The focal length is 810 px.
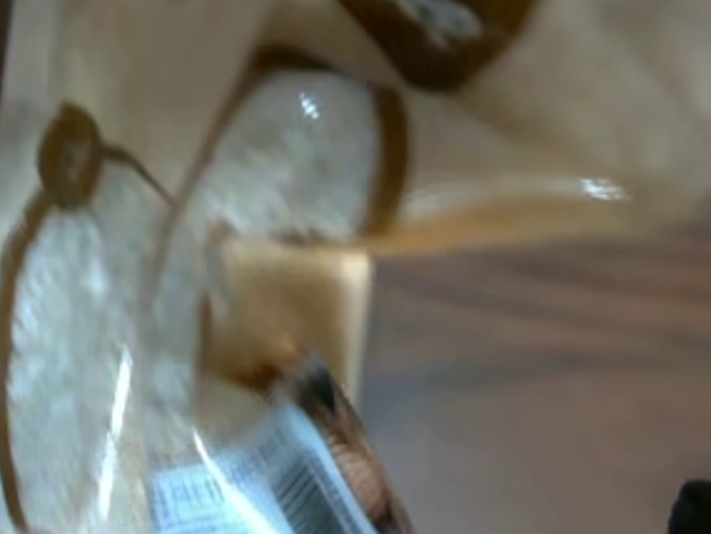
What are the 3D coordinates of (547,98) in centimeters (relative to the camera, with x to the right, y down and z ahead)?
(3.3, -3.0, 15.1)

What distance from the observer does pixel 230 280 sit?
0.163 metres

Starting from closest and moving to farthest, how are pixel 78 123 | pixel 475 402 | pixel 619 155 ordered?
pixel 619 155 → pixel 78 123 → pixel 475 402

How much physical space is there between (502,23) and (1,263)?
118 mm

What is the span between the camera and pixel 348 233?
6.08 inches

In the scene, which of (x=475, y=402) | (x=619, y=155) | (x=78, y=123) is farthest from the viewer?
(x=475, y=402)

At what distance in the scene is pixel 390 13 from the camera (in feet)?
0.522

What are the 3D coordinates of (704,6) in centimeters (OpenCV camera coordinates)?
(4.9, -3.7, 12.5)

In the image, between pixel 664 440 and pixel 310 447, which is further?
pixel 664 440

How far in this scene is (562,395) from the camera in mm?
214

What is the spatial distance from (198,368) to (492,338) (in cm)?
8.3

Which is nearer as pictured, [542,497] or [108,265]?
[108,265]

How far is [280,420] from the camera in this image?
0.511 feet

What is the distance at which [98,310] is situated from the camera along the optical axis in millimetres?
160

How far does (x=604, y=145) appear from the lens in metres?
0.145

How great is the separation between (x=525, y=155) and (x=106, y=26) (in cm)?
9.1

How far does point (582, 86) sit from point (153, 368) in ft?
0.301

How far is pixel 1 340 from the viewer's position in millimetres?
175

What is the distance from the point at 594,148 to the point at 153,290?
84 millimetres

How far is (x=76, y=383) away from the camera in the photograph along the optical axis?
162mm

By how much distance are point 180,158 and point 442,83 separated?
5.2cm

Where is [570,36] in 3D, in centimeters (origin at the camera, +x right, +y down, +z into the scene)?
(3.6, -4.0, 14.7)

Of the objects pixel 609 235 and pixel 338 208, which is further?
pixel 609 235
